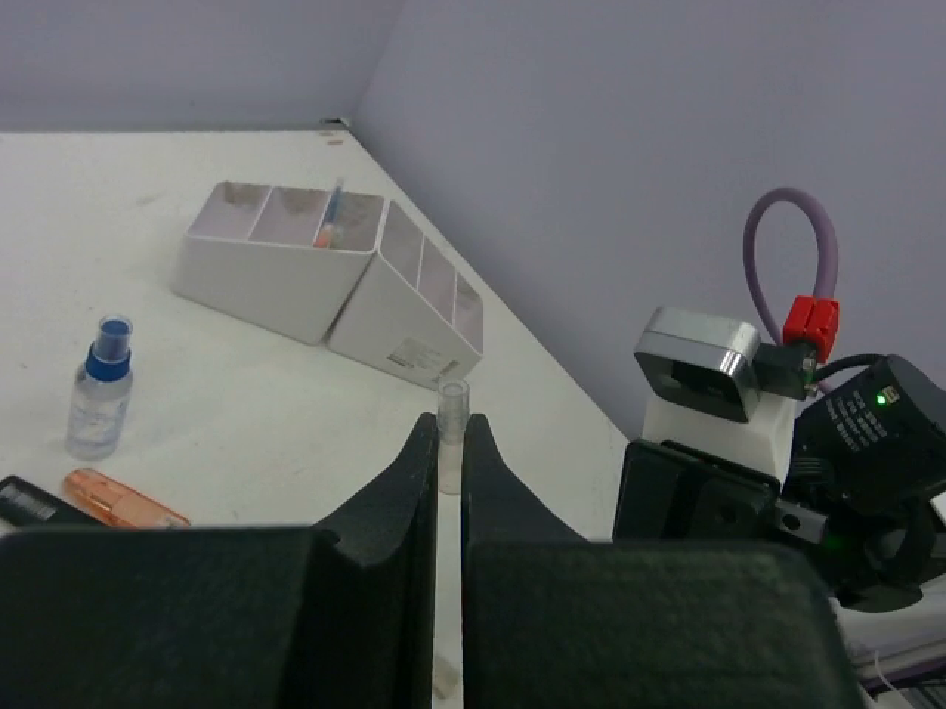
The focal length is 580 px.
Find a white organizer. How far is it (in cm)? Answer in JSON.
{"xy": [252, 265], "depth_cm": 49.5}
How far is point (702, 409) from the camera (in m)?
0.233
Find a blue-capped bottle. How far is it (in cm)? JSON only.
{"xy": [104, 377], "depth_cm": 34.3}
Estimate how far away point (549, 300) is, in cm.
81.0
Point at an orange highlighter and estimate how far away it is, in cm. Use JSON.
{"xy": [110, 501], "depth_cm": 37.9}
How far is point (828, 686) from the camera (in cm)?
3.0
